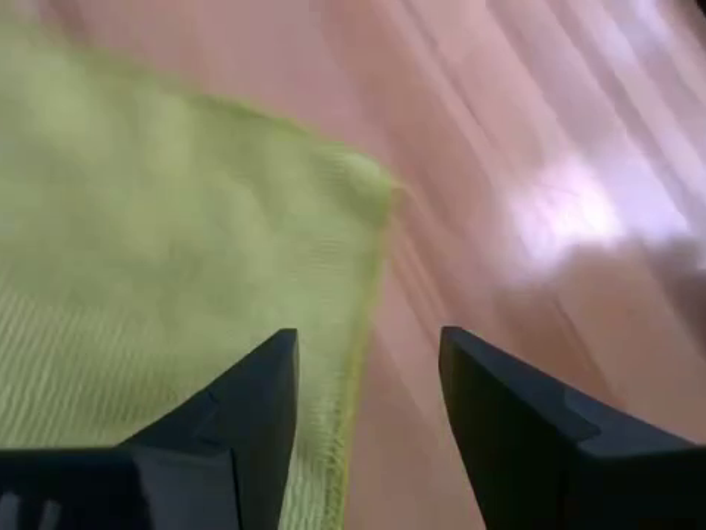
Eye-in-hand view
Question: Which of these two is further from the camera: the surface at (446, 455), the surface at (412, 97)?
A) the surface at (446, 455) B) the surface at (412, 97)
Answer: B) the surface at (412, 97)

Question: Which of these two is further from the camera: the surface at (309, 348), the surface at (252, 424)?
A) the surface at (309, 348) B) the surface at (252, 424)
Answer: A) the surface at (309, 348)

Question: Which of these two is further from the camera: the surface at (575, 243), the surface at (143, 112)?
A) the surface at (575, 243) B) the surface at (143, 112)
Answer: A) the surface at (575, 243)

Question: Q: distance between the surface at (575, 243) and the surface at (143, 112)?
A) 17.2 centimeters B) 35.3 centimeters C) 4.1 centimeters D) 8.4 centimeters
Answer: A) 17.2 centimeters

